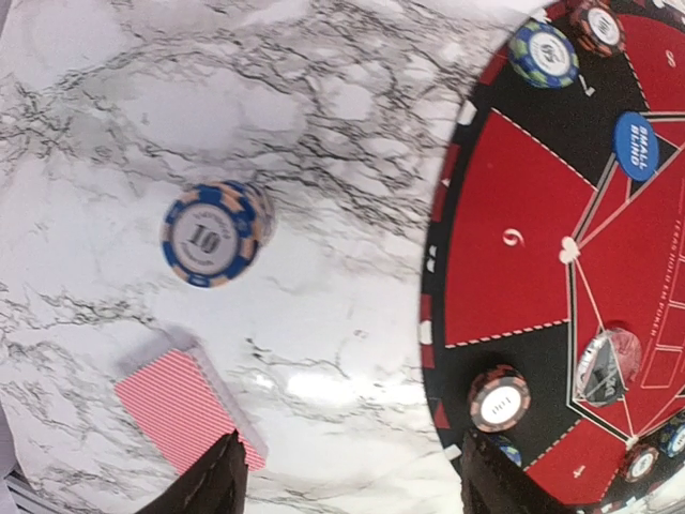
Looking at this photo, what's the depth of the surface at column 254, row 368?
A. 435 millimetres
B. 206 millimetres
B. 206 millimetres
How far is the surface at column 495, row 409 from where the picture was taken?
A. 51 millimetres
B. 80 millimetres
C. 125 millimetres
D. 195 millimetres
D. 195 millimetres
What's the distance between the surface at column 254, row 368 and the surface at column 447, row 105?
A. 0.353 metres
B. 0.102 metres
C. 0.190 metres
C. 0.190 metres
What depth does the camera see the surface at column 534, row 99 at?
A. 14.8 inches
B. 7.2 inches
B. 7.2 inches
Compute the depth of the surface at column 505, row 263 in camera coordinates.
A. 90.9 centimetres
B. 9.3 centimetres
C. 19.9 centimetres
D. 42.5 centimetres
C. 19.9 centimetres
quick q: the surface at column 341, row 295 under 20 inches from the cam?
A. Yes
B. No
A. Yes
